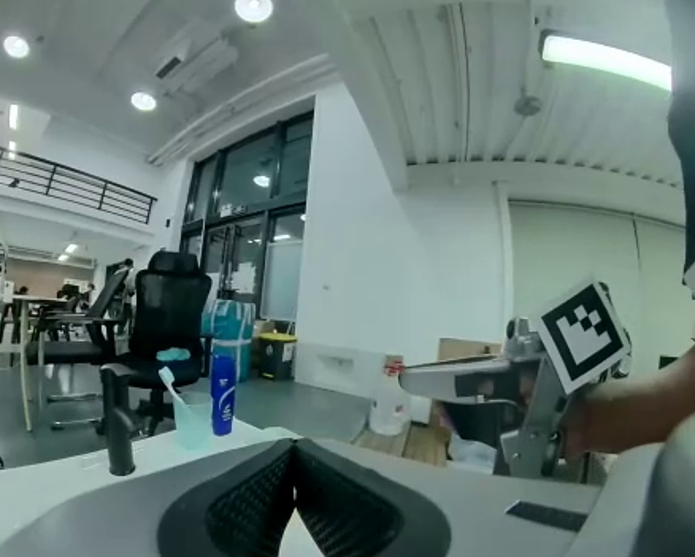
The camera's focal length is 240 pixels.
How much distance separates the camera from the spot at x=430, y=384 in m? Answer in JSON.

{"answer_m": 0.19}

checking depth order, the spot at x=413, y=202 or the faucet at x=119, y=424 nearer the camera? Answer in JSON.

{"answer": "faucet at x=119, y=424"}

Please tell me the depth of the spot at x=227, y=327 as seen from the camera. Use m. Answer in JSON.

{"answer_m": 2.15}

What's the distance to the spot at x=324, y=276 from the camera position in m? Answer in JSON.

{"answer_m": 2.93}

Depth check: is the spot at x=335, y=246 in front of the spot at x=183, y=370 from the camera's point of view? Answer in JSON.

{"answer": false}

